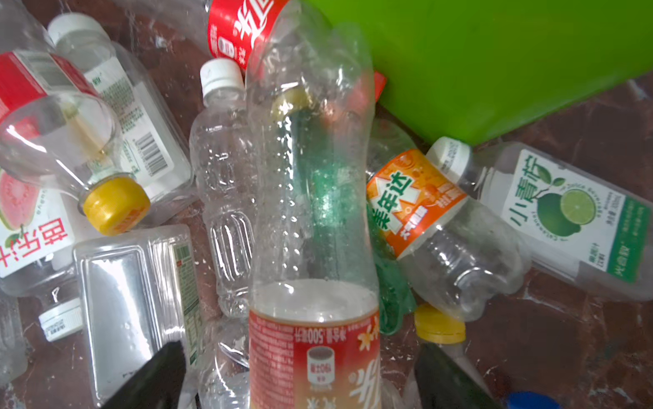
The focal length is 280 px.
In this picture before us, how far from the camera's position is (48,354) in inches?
7.73

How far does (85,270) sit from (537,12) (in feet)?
0.795

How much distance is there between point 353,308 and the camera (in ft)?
0.379

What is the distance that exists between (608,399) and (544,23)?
0.266m

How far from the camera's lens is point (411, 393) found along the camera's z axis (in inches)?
7.46

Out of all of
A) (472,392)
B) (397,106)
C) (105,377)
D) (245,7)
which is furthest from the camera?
(397,106)

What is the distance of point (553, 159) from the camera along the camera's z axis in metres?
0.212

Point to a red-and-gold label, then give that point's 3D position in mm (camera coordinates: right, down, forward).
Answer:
[315,372], at (-5, 59, 109)

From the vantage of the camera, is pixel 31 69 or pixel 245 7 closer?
pixel 31 69

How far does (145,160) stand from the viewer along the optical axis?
0.588ft

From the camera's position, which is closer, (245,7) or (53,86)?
(53,86)

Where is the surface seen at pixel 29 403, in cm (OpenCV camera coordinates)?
(-22.3, 14.0, 19.1)

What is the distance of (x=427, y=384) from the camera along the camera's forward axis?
91 mm

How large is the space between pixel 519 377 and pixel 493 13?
237 mm

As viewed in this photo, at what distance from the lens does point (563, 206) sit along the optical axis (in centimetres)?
20.9

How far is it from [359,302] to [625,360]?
257 millimetres

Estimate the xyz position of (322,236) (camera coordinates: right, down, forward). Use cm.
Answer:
(-0.3, 1.3, 12.3)

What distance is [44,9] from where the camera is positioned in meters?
0.224
